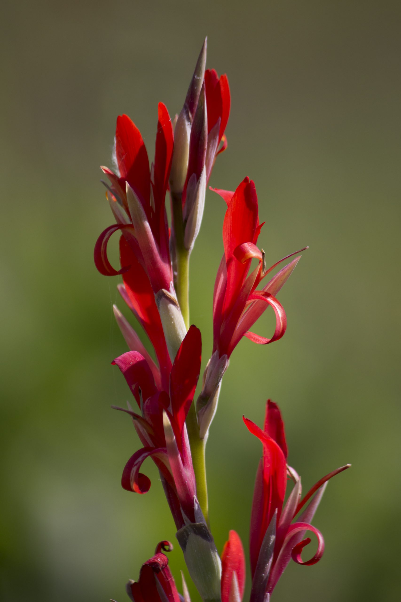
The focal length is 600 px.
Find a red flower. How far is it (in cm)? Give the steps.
Position in the image: (165, 425)
Opposite edges: (177, 528), (190, 327)
Apparent size = √((190 − 177)² + (528 − 327)²) = 201 px
Actual size ≈ 5.4 cm
Distance = focal length × actual size / apparent size = 600 × 5.4 / 201 = 16.1 cm
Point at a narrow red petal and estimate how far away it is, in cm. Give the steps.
Position in the image: (185, 375)
Opposite edges: (179, 433), (194, 326)
Apparent size = √((194 − 179)² + (433 − 326)²) = 108 px
Actual size ≈ 2.9 cm
Distance = focal length × actual size / apparent size = 600 × 2.9 / 108 = 16.1 cm
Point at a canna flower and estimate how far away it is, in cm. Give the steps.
Position in the image: (239, 293)
Opposite edges: (205, 436), (252, 181)
Apparent size = √((252 − 205)² + (436 − 181)²) = 259 px
Actual size ≈ 7.2 cm
Distance = focal length × actual size / apparent size = 600 × 7.2 / 259 = 16.7 cm
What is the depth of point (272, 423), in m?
0.18
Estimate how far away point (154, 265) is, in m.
0.17
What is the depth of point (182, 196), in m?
0.18
